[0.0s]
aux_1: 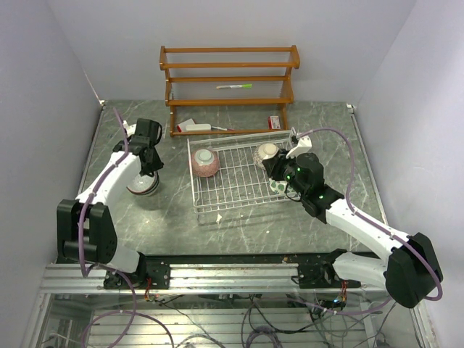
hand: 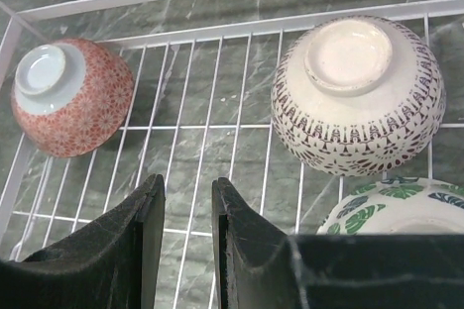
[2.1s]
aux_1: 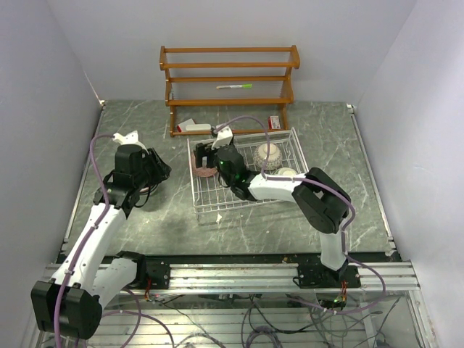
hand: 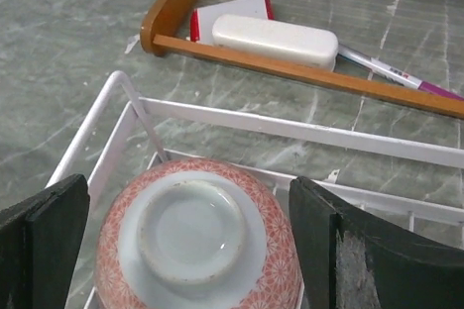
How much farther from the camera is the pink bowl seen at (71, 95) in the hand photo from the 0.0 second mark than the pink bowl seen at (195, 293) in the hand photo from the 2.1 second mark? 15.3cm.
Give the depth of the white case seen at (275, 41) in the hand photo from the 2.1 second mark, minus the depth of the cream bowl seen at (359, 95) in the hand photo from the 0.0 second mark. 9.3cm.
